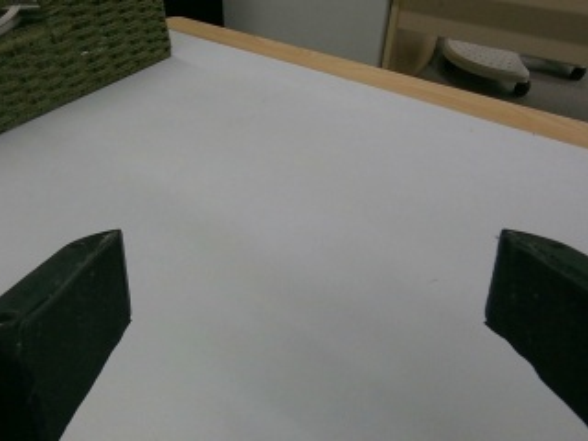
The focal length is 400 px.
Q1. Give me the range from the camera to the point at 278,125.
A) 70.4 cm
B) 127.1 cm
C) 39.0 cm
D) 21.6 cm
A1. C

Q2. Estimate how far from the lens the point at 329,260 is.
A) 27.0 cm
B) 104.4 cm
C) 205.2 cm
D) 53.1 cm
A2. A

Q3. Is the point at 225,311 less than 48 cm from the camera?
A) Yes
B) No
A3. A

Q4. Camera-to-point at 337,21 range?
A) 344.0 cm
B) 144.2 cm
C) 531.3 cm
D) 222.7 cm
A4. B

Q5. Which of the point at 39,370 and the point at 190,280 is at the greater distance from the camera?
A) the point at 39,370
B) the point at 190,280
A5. B

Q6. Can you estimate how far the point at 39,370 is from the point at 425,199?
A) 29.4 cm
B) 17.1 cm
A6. A

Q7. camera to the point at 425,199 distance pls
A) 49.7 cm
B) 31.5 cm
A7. B

